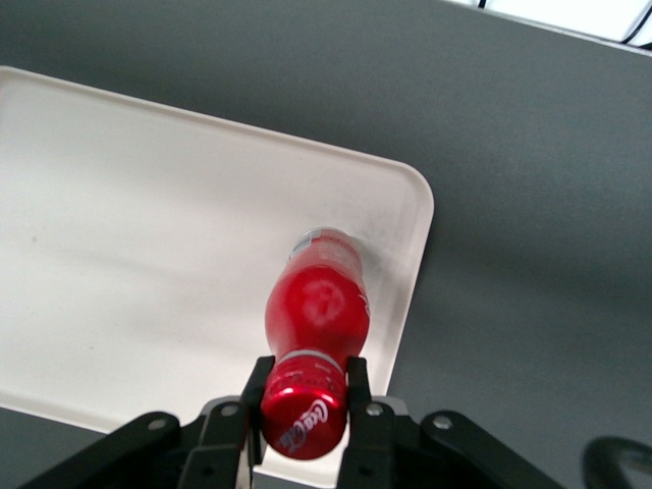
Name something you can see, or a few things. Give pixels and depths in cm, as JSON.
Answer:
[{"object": "flat cream rectangular tray", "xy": [154, 224], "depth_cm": 31.5}, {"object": "slim red coke bottle", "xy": [315, 312], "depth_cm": 15.8}]

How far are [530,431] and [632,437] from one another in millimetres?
83

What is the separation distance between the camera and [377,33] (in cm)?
30.6

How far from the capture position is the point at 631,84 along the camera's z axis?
30.6 centimetres

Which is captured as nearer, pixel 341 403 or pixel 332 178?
pixel 341 403

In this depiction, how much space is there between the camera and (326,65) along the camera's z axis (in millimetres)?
307

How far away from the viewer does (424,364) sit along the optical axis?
31.9cm

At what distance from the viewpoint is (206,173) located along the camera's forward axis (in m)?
0.313

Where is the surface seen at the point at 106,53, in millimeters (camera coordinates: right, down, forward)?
(-178, -152, 309)

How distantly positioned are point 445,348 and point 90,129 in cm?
33.6

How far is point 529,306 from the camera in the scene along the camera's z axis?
315 mm

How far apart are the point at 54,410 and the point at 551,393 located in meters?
0.411

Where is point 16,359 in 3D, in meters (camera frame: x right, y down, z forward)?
(-0.260, 0.095, 0.322)

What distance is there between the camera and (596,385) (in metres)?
0.318

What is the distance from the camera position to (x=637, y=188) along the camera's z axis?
310 mm

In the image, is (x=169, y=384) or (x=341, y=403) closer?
(x=341, y=403)

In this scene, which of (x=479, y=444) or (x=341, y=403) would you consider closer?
(x=479, y=444)

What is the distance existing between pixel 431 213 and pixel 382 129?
76 millimetres
